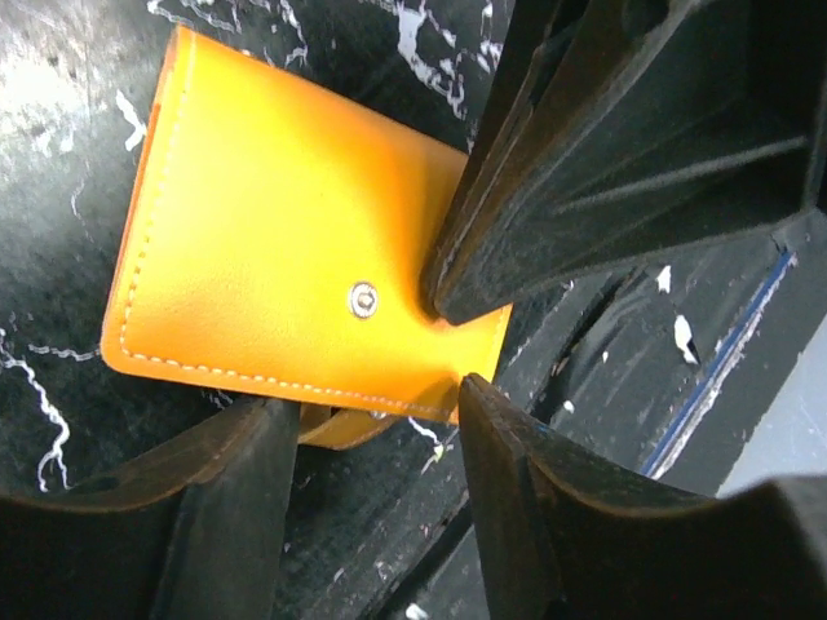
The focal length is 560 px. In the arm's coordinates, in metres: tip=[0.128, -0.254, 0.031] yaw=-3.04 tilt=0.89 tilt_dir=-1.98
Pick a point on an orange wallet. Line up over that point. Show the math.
Orange wallet: pixel (292, 196)
Where the gripper would land: (377, 381)
Error right in the picture ≈ -0.027 m
Error up in the picture ≈ 0.047 m
Picture right, in the arm's axes = (cos(yaw), sin(yaw)) = (cos(-3.04), sin(-3.04)) = (-0.995, -0.101)
Picture up, in the arm's axes = (-sin(yaw), cos(yaw)) = (0.101, -0.995)
Move = error right × picture right + error up × picture up = -0.027 × (-0.995, -0.101) + 0.047 × (0.101, -0.995) = (0.032, -0.044) m
Goal = tip + move = (0.128, -0.254) + (0.032, -0.044) = (0.160, -0.298) m
Distance to move = √(0.032² + (-0.044)²) = 0.054 m
Lined up before moving (within 0.02 m)? 0.054 ≥ 0.02, so no
